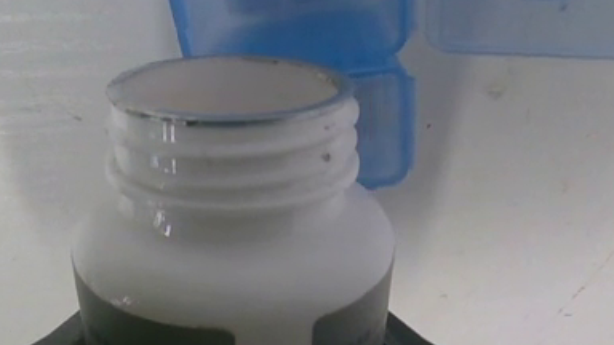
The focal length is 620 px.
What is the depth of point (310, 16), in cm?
10.6
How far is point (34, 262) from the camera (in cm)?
16.6
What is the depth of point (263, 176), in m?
0.08
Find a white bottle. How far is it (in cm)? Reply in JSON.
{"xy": [232, 270], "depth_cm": 8.0}
